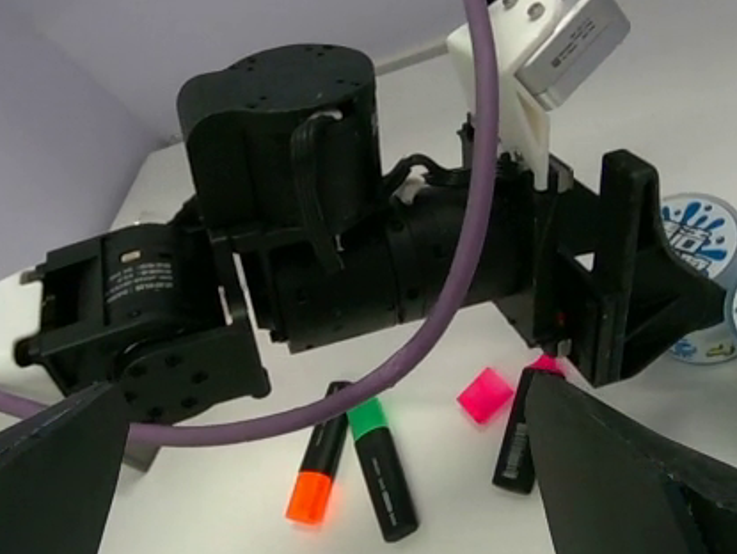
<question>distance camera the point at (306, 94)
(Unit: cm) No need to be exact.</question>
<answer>23 cm, roughly.</answer>
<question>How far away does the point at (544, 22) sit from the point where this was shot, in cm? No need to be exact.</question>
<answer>Approximately 24 cm.</answer>
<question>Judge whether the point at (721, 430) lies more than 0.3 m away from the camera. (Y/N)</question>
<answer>Y</answer>
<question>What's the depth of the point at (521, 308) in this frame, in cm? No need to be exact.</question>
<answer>I'd say 31 cm.</answer>
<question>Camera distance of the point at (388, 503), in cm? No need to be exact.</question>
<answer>Roughly 43 cm from the viewpoint.</answer>
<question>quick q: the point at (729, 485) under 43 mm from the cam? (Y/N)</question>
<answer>N</answer>
